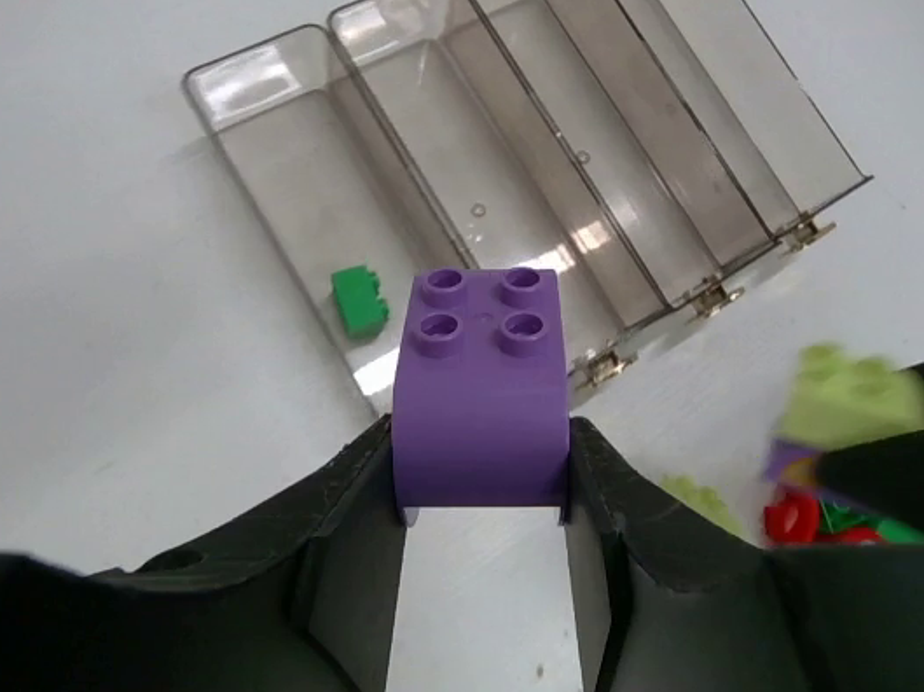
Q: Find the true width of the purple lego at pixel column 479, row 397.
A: 3.2 centimeters
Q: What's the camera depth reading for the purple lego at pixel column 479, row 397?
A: 12.4 centimeters
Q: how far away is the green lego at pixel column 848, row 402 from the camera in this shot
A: 21.0 centimeters
